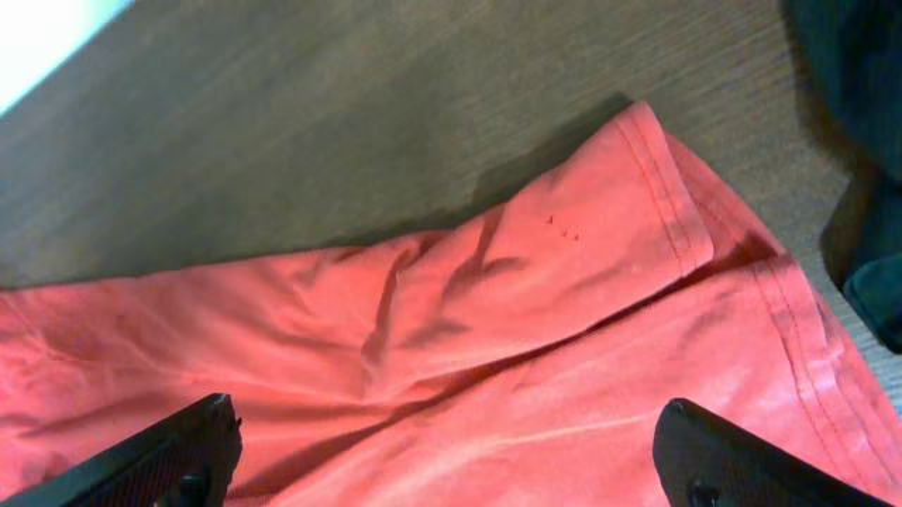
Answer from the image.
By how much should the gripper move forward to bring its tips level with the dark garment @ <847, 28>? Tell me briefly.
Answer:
Close to 0.131 m.
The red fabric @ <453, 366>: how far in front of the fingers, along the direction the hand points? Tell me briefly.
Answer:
0.105 m from the fingertips.
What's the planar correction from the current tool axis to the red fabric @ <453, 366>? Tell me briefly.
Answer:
It's 0.002 m to the right and 0.070 m down.
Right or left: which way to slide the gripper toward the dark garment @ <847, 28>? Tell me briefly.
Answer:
My answer: right.
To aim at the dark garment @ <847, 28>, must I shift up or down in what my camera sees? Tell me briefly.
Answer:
Up, toward the dark garment @ <847, 28>.
